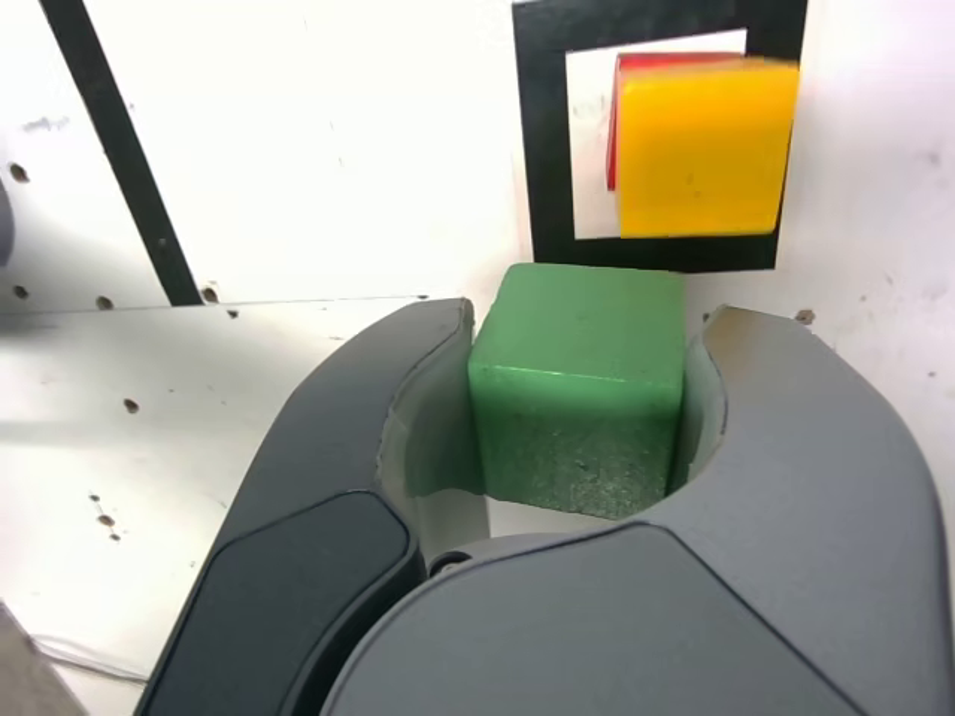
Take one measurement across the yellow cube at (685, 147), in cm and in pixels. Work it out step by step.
Actual size ~ 4.0 cm
Edge pixels: (618, 149), (787, 146)
Size in pixels = sqrt((787 - 618)**2 + (149 - 146)**2) = 169 px
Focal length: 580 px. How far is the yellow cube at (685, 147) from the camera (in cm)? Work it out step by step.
Distance from the camera = focal length * actual size / size in pixels = 580 * 4.0 / 169 = 13.7 cm
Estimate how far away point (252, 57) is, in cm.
23.1
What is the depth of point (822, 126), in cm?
20.7
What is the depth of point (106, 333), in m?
0.316
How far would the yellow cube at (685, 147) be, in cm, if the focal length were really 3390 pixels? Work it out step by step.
Distance from the camera = focal length * actual size / size in pixels = 3390 * 4.0 / 169 = 80.2 cm
